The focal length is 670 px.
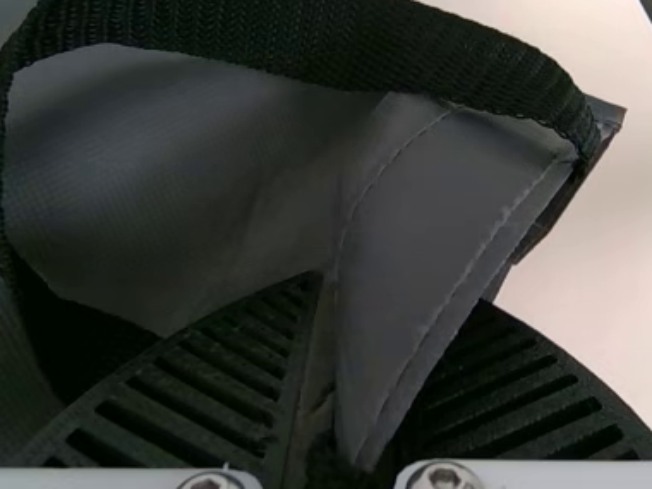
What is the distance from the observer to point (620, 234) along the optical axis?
45.8cm

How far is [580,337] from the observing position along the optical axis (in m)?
0.42

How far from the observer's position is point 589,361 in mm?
416

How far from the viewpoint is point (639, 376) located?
42.1cm

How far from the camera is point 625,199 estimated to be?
1.542ft

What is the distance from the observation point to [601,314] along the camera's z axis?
0.43m
